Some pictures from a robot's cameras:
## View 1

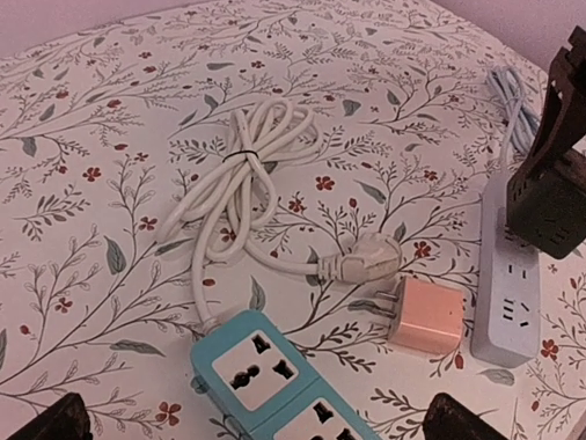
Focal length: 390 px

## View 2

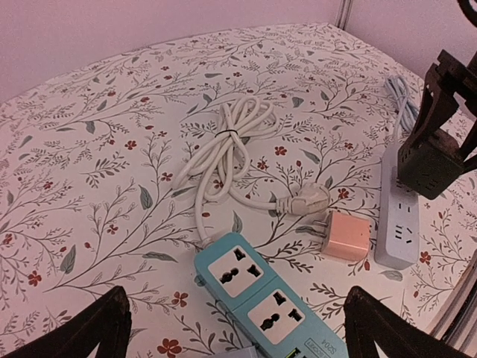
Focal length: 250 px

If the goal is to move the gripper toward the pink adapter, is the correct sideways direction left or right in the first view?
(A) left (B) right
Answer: B
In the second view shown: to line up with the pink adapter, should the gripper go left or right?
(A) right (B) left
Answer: A
